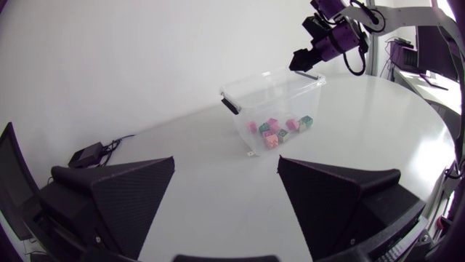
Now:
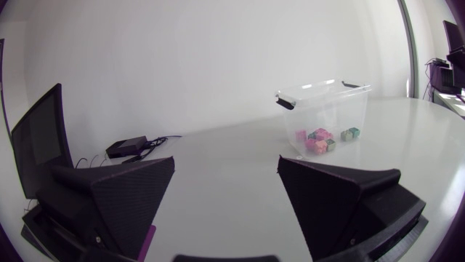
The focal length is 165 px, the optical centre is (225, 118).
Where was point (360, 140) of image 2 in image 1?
[314, 128]
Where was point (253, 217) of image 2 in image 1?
[215, 222]
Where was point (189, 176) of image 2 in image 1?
hidden
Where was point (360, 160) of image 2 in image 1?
[313, 152]
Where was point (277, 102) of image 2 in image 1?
[222, 101]
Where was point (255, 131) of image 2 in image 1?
[205, 122]
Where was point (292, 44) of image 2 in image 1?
[239, 26]
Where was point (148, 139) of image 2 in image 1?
[104, 144]
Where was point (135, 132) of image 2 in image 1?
[89, 139]
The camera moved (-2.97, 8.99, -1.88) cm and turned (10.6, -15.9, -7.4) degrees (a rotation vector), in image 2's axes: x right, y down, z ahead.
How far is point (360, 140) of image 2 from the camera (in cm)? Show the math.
In image 1: (314, 128)
Lens distortion: too large to triangulate
Depth ≈ 39.4 cm
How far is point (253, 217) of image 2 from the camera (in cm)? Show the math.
In image 1: (215, 222)
Lens distortion: too large to triangulate
Depth ≈ 28.5 cm
